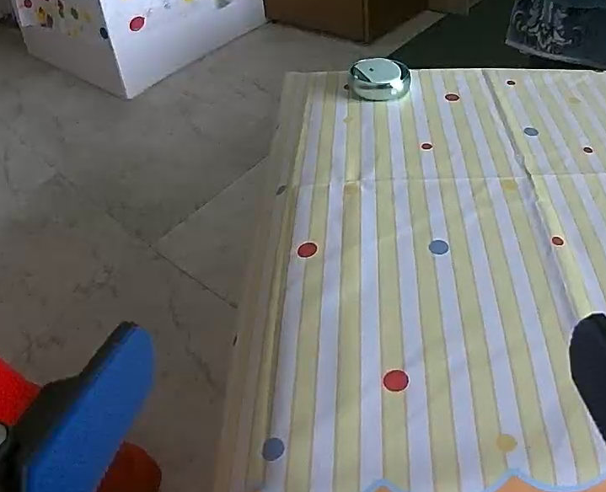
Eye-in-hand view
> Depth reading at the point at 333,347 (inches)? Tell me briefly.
12.7 in.
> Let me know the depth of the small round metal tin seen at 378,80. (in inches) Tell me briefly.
19.9 in or so.
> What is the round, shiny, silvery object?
It looks like a small round metal tin.
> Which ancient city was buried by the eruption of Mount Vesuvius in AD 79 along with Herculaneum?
It was Pompeii.
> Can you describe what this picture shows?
A striped, dotted cloth with a shiny round metal object near its far edge is seen from above, with a tiled floor and a white dotted box to the left and parts of a gripper at the edges.
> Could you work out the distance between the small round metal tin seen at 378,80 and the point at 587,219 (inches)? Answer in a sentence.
I'd say 9.9 in.
